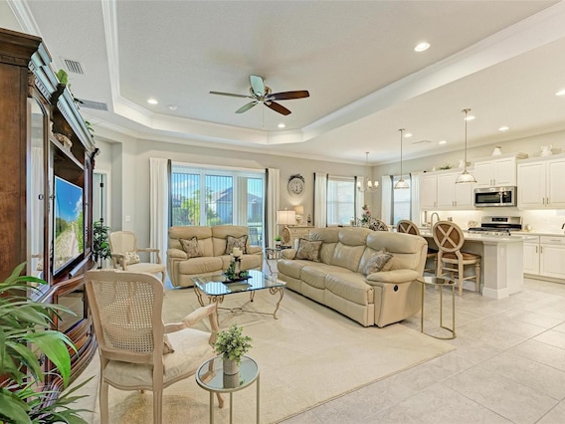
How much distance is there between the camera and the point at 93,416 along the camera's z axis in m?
1.81

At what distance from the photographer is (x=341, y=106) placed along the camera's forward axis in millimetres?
5098

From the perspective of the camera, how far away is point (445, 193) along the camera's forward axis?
23.9 feet

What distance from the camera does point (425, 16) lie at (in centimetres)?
276

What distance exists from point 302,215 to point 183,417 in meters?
6.63

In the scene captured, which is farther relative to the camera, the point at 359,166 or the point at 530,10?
the point at 359,166

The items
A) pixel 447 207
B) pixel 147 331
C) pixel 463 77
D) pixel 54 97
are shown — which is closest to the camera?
pixel 147 331

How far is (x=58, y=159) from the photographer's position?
2674mm

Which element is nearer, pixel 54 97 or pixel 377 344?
pixel 54 97

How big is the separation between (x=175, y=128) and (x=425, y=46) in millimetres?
4567

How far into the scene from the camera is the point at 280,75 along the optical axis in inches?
154

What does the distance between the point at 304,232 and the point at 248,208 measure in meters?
1.66

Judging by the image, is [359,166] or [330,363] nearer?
[330,363]

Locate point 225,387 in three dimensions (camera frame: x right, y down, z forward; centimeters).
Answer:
(-29, 88, 143)

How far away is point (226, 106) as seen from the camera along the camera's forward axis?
5.12m

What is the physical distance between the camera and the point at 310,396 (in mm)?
2031

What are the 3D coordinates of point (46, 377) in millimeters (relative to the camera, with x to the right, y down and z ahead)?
(-1606, 1124, 1897)

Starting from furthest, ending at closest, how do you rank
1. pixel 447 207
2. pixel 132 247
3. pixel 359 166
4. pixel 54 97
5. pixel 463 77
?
pixel 359 166 → pixel 447 207 → pixel 132 247 → pixel 463 77 → pixel 54 97

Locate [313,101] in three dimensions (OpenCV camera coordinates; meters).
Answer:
(0.52, -1.87, 4.85)

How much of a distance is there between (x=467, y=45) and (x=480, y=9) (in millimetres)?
628

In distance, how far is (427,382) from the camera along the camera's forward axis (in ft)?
7.27

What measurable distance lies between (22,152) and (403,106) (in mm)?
4470

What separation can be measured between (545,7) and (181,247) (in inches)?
217
